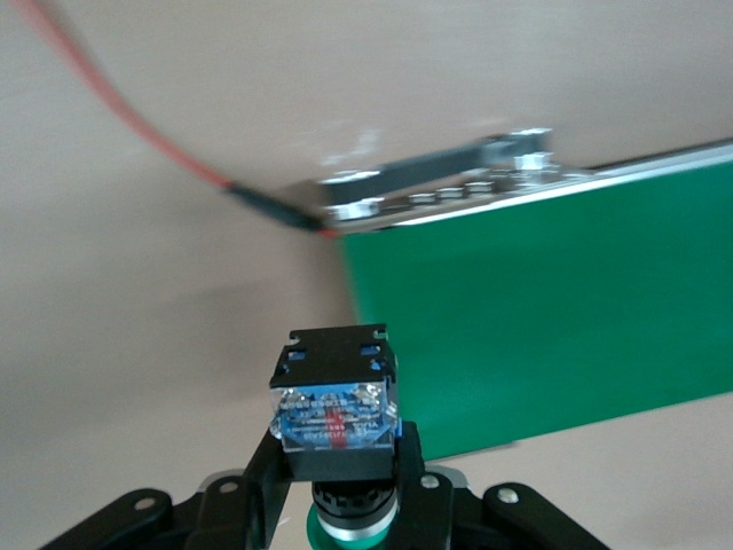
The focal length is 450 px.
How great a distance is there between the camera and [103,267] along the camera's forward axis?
276mm

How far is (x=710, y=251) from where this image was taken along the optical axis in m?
0.23

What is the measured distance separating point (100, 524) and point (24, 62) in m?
0.24

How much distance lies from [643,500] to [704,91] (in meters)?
0.35

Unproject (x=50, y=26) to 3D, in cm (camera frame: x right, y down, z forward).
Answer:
(-16.3, -13.0, 22.6)

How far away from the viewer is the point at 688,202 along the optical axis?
0.727ft

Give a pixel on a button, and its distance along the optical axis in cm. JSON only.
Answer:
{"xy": [333, 419], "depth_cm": 13.4}

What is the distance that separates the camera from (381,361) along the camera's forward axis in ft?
0.47

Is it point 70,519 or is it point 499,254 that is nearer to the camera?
point 499,254

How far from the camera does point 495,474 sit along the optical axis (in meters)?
0.38

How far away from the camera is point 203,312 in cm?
29.4

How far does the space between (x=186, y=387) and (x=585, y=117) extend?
0.32 meters

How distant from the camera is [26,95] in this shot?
9.31 inches

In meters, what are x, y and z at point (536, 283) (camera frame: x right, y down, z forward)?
(0.087, 0.002, 0.232)

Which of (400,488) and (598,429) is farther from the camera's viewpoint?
(598,429)

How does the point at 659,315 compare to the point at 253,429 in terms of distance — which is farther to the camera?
the point at 253,429

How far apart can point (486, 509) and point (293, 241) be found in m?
0.21

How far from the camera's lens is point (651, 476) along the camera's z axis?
1.299 ft
